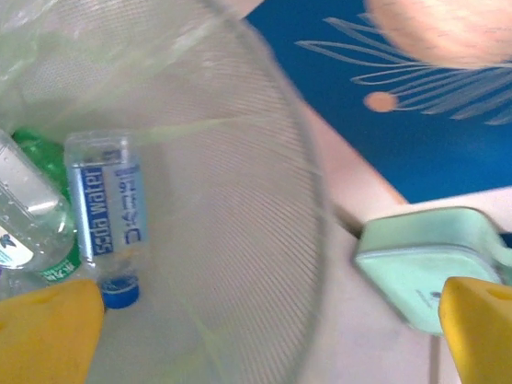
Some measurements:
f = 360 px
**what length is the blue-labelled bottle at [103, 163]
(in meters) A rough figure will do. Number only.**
0.16

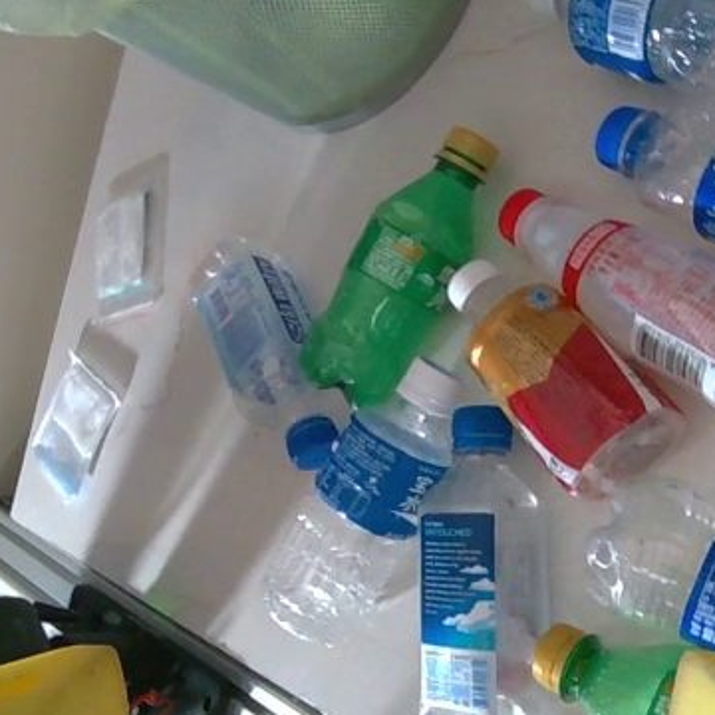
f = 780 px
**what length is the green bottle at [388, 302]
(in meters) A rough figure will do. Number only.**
0.15

